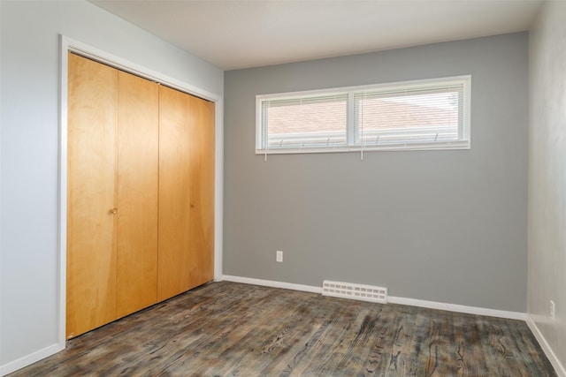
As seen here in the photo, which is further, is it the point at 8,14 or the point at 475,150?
the point at 475,150

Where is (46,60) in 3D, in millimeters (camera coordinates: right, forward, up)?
(-1548, 2406, 839)

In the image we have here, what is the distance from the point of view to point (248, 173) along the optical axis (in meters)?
4.25

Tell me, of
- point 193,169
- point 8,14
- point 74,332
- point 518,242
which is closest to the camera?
point 8,14

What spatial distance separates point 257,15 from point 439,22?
1.48m

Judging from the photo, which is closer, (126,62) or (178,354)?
(178,354)

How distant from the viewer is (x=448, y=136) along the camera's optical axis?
11.3 ft

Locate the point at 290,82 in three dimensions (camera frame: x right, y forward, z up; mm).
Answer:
(83, 4066, 1174)

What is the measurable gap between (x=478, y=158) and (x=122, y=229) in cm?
316

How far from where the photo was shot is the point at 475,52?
3322mm

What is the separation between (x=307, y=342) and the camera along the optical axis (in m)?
2.71

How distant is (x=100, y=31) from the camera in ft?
9.21

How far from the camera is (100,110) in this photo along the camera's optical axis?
9.29ft

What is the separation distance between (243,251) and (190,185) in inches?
39.4

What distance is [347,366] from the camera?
234 centimetres

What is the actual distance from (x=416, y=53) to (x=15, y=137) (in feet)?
10.9

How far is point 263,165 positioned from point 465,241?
86.4 inches

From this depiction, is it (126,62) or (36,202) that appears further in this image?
(126,62)

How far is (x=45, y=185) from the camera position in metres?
2.40

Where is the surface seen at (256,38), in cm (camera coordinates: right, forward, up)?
(-25, 338, 138)

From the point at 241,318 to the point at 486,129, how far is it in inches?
107

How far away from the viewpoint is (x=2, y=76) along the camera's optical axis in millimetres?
2156

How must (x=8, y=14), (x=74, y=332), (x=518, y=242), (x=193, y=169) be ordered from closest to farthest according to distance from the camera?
(x=8, y=14) → (x=74, y=332) → (x=518, y=242) → (x=193, y=169)
